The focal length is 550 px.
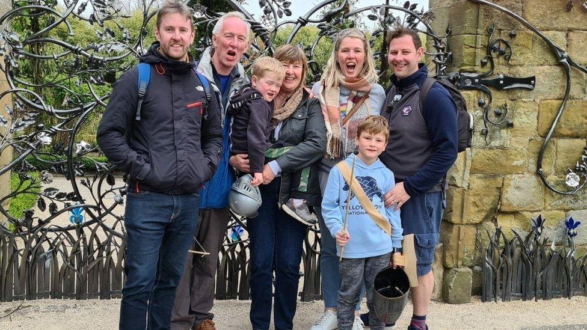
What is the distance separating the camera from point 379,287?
3086mm

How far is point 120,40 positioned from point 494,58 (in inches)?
124

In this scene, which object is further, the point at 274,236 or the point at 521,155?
the point at 521,155

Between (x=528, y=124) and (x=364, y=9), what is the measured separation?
1595 millimetres

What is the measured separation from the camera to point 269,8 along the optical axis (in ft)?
13.3

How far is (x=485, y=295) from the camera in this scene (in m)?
4.36

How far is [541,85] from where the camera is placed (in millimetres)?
4367

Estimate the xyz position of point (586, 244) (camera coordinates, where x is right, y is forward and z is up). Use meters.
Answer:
(2.47, 4.68, -0.67)

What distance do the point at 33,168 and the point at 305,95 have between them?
236 centimetres

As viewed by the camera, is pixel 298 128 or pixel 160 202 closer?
pixel 160 202

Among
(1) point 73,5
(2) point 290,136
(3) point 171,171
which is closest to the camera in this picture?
(3) point 171,171

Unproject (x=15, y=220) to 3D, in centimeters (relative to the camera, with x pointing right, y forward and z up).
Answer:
(-207, 412, -42)

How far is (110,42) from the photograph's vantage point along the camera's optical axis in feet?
12.7

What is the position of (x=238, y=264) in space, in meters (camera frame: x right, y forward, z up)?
(-0.42, 4.20, -0.76)

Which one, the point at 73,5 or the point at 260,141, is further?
the point at 73,5

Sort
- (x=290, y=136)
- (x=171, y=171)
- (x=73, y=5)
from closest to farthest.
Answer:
(x=171, y=171) < (x=290, y=136) < (x=73, y=5)

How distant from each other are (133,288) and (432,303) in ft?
8.20

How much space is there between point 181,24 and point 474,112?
8.06 ft

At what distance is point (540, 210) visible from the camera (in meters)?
4.50

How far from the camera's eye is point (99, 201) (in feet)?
13.2

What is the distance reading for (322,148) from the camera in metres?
3.20

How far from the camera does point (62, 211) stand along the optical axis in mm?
4117

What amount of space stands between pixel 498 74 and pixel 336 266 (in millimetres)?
2028
